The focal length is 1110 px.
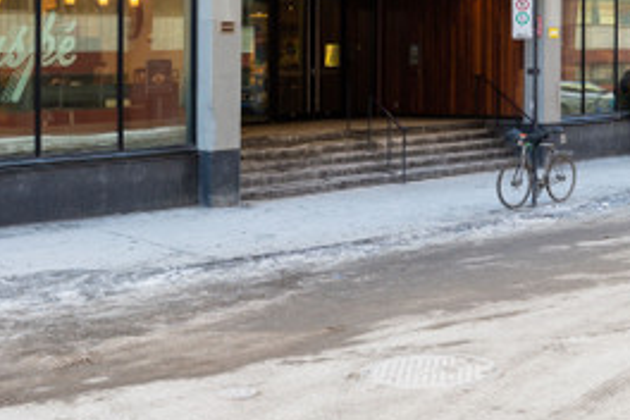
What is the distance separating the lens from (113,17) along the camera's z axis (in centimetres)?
1516

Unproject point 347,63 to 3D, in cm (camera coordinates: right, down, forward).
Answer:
(70, -320, 2399)

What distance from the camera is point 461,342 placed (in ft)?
26.3

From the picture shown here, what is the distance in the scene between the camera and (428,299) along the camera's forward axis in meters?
9.72

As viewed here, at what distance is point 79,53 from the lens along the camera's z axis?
1493 centimetres

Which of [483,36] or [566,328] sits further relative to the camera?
[483,36]

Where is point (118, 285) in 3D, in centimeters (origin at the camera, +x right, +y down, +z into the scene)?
(-188, 70, 1086)

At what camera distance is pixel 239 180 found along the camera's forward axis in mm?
16394

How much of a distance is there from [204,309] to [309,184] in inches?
302

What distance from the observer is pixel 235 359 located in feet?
25.8

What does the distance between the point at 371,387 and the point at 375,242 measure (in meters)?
6.25

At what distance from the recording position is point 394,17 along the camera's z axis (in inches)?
909

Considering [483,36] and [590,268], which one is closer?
[590,268]

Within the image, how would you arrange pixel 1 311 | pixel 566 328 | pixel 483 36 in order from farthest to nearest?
pixel 483 36, pixel 1 311, pixel 566 328

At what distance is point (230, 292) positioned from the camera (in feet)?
34.5

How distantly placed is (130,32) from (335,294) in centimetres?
669

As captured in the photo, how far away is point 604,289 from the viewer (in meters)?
9.83

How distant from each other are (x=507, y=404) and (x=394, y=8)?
685 inches

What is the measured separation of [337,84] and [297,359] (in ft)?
54.4

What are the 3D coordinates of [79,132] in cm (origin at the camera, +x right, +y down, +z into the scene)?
(-314, -105, 1499)

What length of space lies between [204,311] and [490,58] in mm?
13105

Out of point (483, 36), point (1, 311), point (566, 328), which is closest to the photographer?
point (566, 328)
